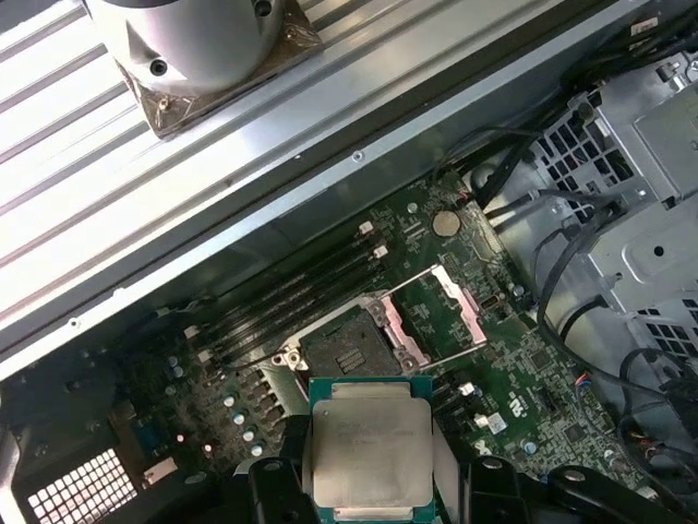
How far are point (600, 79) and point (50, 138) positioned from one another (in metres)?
0.42

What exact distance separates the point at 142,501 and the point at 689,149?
1.020 ft

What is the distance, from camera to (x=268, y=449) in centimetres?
31.6

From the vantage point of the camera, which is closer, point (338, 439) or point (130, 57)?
point (338, 439)

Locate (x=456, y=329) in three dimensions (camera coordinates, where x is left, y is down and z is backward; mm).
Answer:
(-82, 46, -323)

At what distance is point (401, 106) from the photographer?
0.18 metres

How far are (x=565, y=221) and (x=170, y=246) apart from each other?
0.29 meters

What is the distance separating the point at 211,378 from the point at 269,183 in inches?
7.77

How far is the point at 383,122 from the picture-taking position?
0.598 feet

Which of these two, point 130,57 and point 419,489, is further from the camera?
point 130,57

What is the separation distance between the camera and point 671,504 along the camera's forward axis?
0.31 m

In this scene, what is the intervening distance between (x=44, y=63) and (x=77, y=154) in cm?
8.8

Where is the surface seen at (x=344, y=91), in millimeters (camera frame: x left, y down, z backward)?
(2, -147, -361)

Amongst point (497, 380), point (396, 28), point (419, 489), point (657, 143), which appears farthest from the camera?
point (396, 28)

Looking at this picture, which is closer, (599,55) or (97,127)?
(599,55)

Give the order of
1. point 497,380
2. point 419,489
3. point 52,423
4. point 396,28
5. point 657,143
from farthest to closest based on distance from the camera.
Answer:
point 396,28
point 497,380
point 657,143
point 52,423
point 419,489

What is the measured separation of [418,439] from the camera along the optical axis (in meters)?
0.15

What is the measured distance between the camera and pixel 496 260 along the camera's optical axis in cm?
32.6

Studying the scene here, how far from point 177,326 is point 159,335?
15 millimetres

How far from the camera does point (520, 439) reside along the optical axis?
0.32m

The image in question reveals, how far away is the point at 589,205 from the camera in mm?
307

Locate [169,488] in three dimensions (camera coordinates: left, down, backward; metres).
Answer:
(0.041, 0.052, -0.101)

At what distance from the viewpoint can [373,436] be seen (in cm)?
15.4
